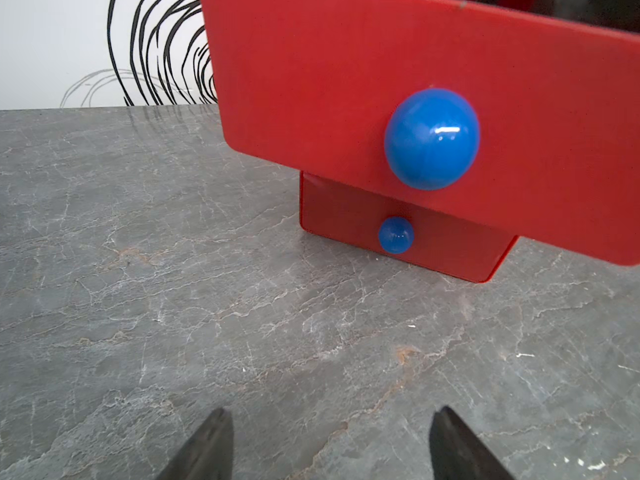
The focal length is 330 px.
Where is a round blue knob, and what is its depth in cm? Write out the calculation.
Location: (433, 123)
Opposite edges: (385, 139), (479, 139)
Apparent span = 479 - 385 = 94 px
Physical span ≈ 2.9 cm
Depth = focal length × physical span / apparent span = 330 × 2.9 / 94 = 10.2 cm
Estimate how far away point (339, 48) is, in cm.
11.2
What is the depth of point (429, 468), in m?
0.208
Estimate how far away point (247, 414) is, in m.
0.219
